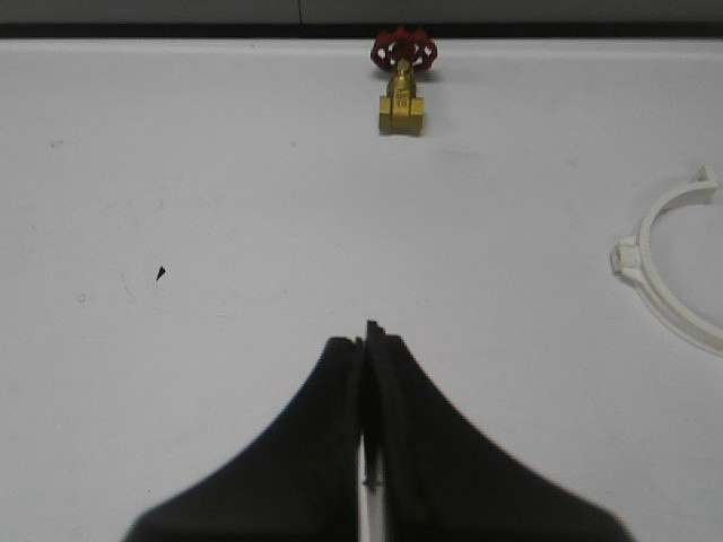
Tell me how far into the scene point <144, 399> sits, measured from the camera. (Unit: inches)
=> Depth: 13.0 inches.
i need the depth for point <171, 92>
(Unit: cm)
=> About 46.2 centimetres.
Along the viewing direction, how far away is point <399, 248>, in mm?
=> 384 millimetres from the camera.
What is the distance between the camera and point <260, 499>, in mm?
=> Its depth is about 60 millimetres.
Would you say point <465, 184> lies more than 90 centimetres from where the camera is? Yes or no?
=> No.
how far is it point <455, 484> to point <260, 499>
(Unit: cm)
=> ~2.2 centimetres
